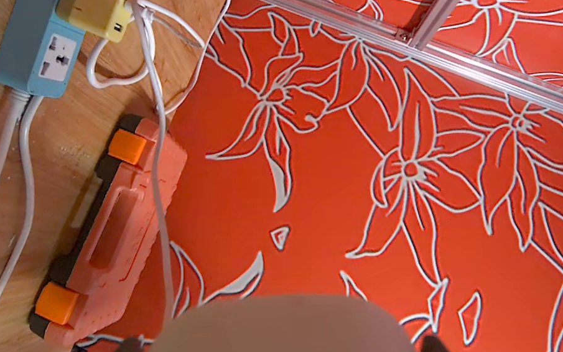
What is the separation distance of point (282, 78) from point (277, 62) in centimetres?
3.4

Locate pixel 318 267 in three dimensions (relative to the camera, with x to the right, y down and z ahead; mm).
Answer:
(69, 155, 810)

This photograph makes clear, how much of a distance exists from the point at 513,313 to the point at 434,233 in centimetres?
18.7

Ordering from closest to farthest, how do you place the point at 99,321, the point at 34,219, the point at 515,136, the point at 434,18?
the point at 34,219, the point at 99,321, the point at 434,18, the point at 515,136

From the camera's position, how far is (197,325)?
3.24 inches

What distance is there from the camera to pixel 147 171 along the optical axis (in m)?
0.562

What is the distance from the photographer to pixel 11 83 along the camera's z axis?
314 mm

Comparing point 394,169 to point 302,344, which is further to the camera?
point 394,169

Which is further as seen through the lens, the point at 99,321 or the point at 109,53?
the point at 99,321

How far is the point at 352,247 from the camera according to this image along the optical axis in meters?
0.816

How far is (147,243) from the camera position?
0.678 meters

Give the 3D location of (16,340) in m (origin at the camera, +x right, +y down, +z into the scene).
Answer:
(-0.308, 0.176, 0.510)

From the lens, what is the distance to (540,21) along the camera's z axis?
70.0cm

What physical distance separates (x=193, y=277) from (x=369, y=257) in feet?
1.082

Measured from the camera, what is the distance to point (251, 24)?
0.878 m

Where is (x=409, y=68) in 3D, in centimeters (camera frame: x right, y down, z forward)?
(27.0, -21.5, 86.8)

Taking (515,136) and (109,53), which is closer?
(109,53)

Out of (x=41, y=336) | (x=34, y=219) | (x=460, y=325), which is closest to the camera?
(x=34, y=219)

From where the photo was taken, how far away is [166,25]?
0.570 metres

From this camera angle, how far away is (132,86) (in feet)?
1.789

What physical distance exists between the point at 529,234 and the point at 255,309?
2.913ft

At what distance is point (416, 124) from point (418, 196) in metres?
0.137

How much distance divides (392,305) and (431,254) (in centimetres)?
11.6
